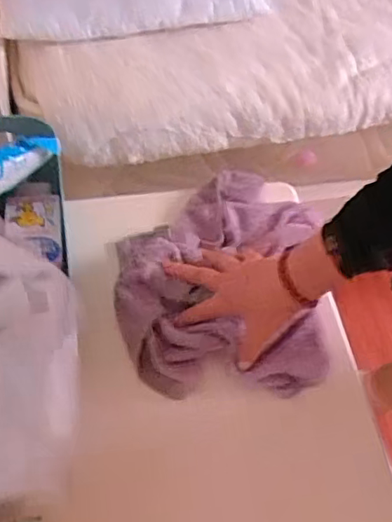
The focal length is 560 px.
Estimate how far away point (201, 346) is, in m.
0.597
